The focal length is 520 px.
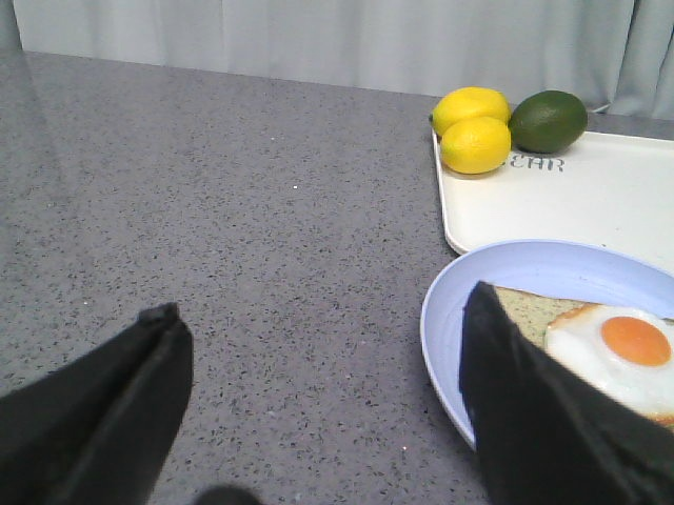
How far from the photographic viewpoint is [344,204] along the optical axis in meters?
0.476

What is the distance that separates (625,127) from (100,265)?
64.0cm

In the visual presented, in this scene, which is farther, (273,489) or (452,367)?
(452,367)

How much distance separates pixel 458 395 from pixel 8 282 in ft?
1.025

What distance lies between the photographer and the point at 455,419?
0.267 metres

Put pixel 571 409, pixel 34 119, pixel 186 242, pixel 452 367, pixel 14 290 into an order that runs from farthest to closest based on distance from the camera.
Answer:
1. pixel 34 119
2. pixel 186 242
3. pixel 14 290
4. pixel 452 367
5. pixel 571 409

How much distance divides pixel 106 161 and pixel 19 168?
75 mm

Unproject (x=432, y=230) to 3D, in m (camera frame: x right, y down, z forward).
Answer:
(0.083, 0.002, 0.451)

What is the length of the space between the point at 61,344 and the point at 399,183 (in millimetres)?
323

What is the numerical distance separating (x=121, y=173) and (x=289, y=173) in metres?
0.158

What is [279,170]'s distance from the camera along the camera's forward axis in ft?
1.695

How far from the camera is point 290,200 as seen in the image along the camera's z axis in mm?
476

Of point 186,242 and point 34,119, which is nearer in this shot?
point 186,242

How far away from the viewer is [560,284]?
392 millimetres

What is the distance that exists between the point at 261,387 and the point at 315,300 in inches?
3.23

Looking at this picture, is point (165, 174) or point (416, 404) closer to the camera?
point (416, 404)

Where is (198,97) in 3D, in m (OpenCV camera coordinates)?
(-0.175, -0.166, 0.651)

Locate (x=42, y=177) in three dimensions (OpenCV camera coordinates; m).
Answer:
(-0.271, -0.048, 0.478)

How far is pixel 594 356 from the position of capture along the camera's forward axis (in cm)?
30.1

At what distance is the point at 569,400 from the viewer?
3.01 inches

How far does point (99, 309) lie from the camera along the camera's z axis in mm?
349

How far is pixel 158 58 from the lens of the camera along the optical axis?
0.718 meters

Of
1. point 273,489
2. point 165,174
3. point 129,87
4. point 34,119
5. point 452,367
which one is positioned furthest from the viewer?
point 129,87
